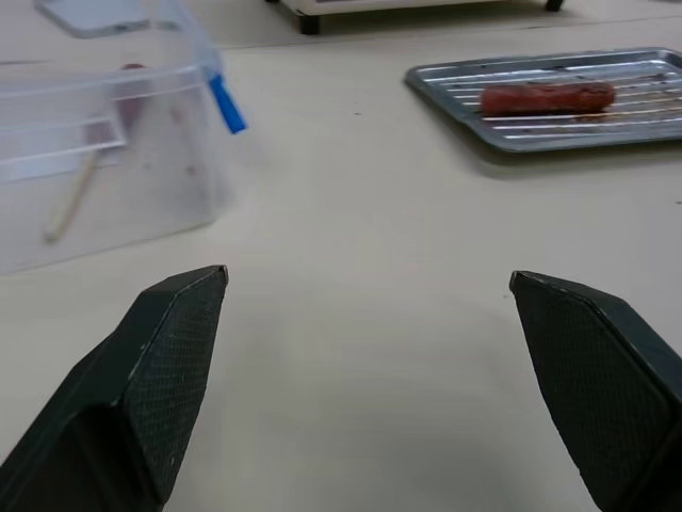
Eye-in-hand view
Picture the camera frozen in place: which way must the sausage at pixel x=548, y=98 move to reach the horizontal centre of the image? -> left
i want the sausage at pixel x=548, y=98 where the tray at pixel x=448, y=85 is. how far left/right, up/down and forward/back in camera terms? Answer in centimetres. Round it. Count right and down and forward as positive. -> (-5, -2, +4)
